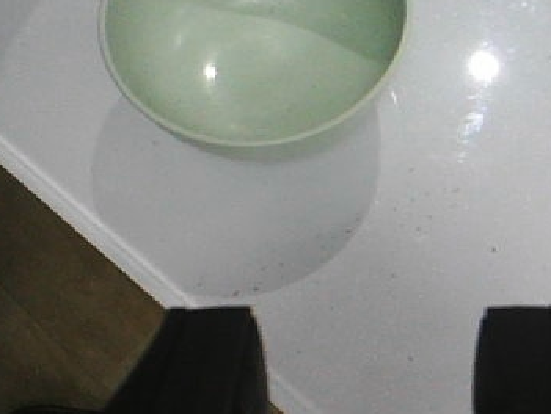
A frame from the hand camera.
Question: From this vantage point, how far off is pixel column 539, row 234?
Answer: About 34.3 cm.

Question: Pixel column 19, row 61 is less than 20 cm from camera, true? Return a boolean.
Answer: False

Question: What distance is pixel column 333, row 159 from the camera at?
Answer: About 36.6 cm.

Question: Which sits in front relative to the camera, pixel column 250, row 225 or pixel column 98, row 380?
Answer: Pixel column 250, row 225.

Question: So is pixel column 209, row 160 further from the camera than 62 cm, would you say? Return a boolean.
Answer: False

